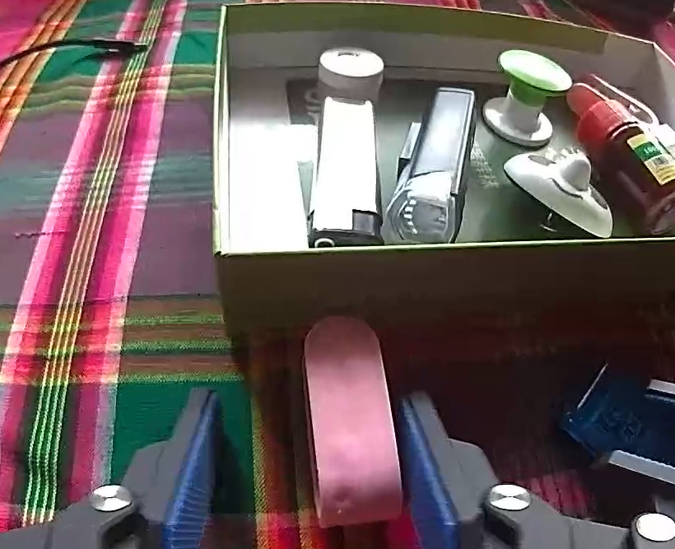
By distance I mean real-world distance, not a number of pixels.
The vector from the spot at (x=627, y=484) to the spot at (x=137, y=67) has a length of 10.2 inches.
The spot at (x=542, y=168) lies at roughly 6.4 inches from the camera.
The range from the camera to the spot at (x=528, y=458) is 4.9 inches.
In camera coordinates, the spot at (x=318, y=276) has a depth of 4.7 inches.
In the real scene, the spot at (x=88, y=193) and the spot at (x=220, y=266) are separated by 3.6 inches, point to point.
